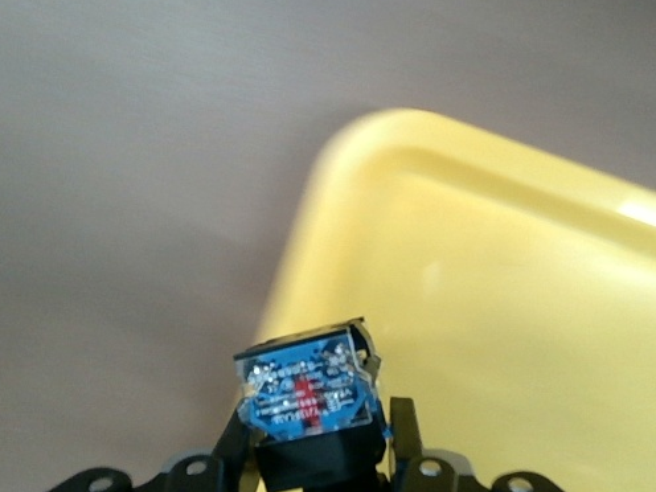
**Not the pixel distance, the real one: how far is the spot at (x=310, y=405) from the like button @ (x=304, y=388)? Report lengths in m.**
0.004 metres.

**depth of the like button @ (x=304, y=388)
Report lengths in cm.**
13.1 centimetres.

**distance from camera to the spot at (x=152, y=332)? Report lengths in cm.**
24.9 centimetres.

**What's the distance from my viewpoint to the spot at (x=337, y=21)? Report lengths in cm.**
22.5 centimetres.

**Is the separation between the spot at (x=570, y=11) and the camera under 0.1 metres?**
Nope.

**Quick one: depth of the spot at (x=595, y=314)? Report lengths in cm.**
23.4 centimetres.

